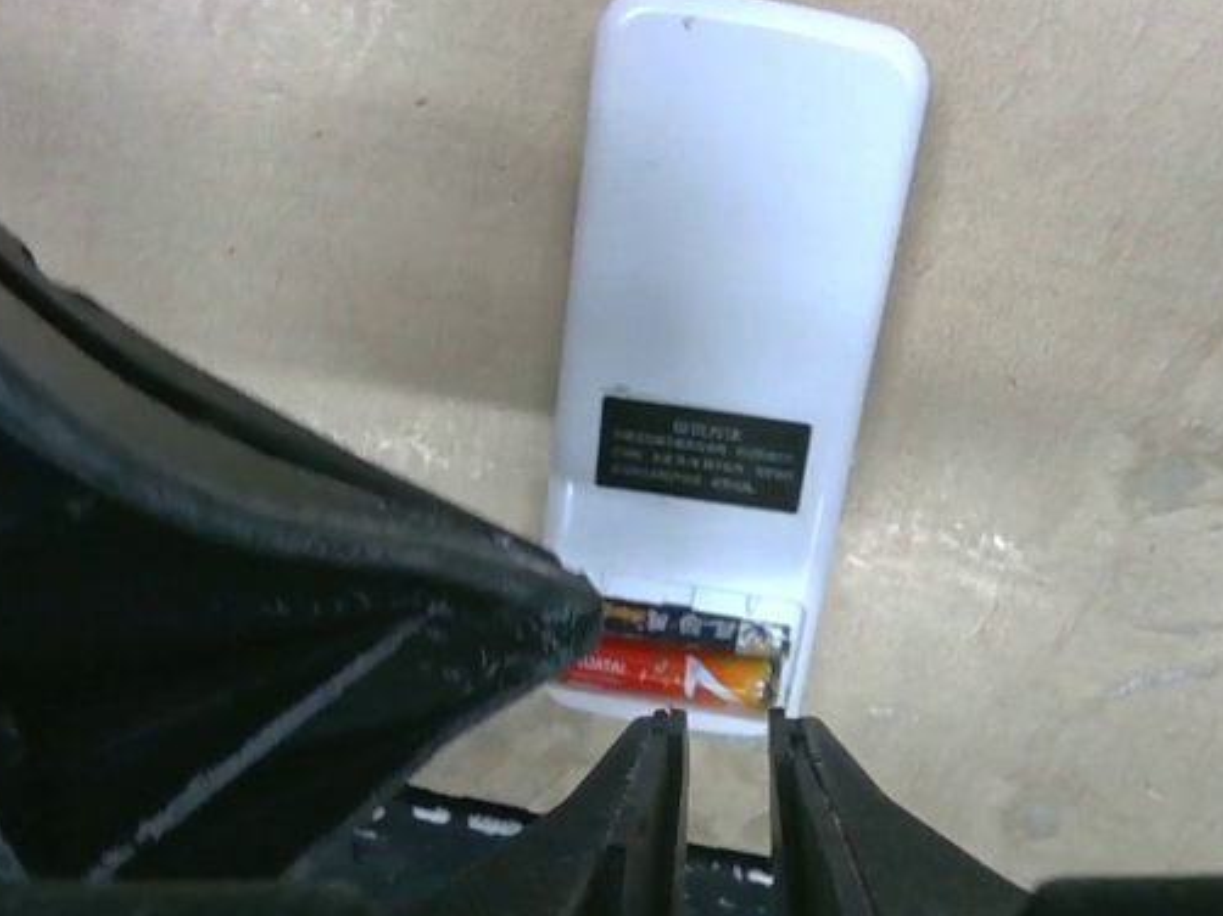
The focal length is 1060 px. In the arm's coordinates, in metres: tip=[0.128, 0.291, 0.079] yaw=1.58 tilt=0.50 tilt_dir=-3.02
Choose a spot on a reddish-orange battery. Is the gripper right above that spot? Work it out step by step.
Reddish-orange battery: at (697, 678)
Where the gripper would land: (748, 598)
Offset right in the picture: about -0.010 m
Offset up in the picture: about -0.019 m
Picture right, in the arm's axes = (cos(yaw), sin(yaw)) = (cos(1.58), sin(1.58)) = (-0.009, 1.000)
Picture up, in the arm's axes = (-sin(yaw), cos(yaw)) = (-1.000, -0.009)
Move = offset right * picture right + offset up * picture up = -0.010 * (-0.009, 1.000) + (-0.019) * (-1.000, -0.009) = (0.019, -0.010) m
Goal = tip + move = (0.128, 0.291) + (0.019, -0.010) = (0.147, 0.281) m
Distance to move = sqrt(0.019^2 + (-0.010)^2) = 0.021 m
Lined up (within 0.02 m)? 0.021 >= 0.02, so no
